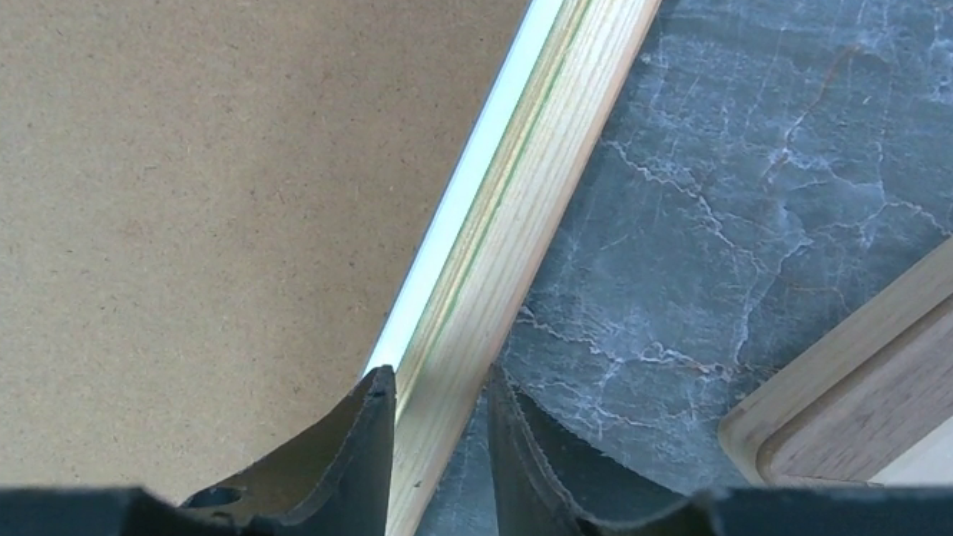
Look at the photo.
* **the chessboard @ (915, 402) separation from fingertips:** 12 cm.
